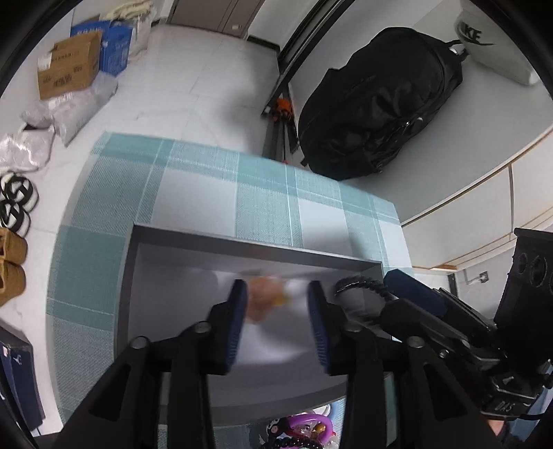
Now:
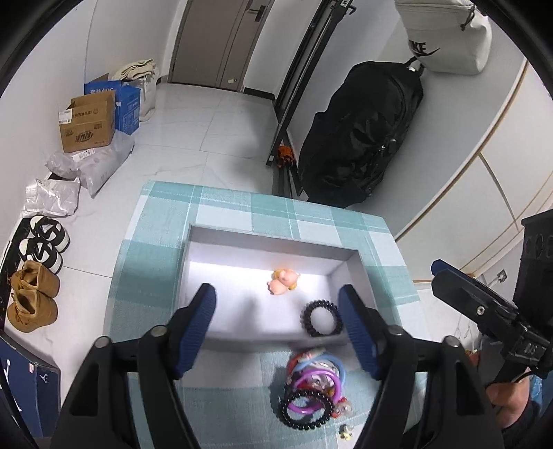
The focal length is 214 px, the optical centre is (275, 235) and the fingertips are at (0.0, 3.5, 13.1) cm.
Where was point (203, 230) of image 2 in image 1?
[152, 230]
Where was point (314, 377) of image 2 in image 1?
[303, 423]
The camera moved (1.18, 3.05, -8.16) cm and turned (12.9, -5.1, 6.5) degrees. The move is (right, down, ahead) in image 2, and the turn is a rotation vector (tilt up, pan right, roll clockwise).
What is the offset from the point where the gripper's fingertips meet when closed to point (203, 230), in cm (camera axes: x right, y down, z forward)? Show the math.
Match in image 1: (152, 230)
Lens distortion: large, but it has little effect on this depth
Without the rotation = (152, 230) rotated by (-12.9, 5.1, -6.5) degrees = (176, 291)
Shift in y = 291 - 230 = 61 px
Pixels from centre = 291 - 235 = 56 px
Depth = (focal length * move down - pixels from centre * move ahead) / shift = (214 * 3.05 - 56 * (-8.16)) / 61 = (652.7 - (-456.96)) / 61 = 1109.66 / 61 = 18.2 cm
Right of the camera ~ -6.4 cm
Down from the camera ~ -0.5 cm
From the fingertips = (right, down, depth) - fingertips = (-6.4, -0.5, 18.2) - (0.0, 3.5, 13.1) = (-6.4, -4.0, 5.1) cm
Between the fingers? no
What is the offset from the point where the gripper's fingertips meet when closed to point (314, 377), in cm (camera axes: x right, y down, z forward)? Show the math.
Match in image 1: (303, 423)
Lens distortion: too large to triangulate
Estimated depth ~ 16.1 cm
Right of the camera ~ 3.5 cm
Down from the camera ~ 12.9 cm
From the fingertips = (right, down, depth) - fingertips = (3.5, 12.9, 16.1) - (0.0, 3.5, 13.1) = (3.5, 9.4, 3.0) cm
Between the fingers? no
